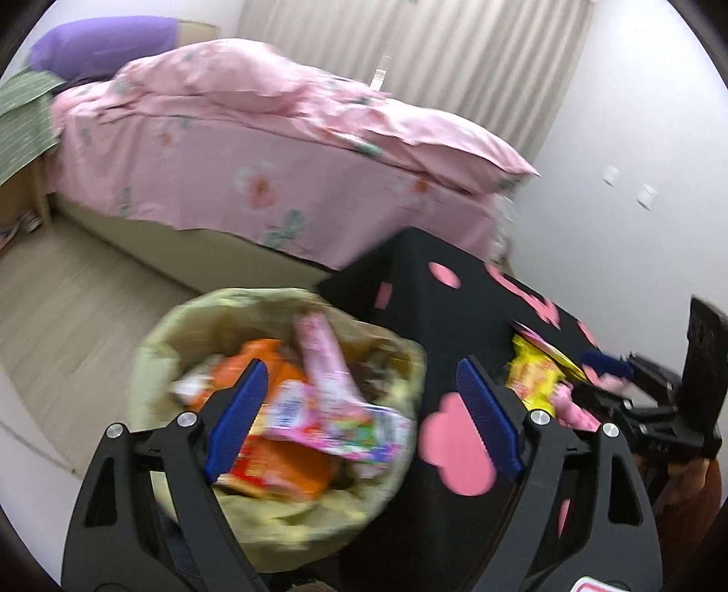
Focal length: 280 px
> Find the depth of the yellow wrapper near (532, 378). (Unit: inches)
9.9
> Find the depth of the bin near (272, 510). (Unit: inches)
5.1
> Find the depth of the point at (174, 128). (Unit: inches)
18.2
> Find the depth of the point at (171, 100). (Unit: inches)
16.9
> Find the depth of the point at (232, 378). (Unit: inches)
8.2
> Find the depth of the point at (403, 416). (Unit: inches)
8.0
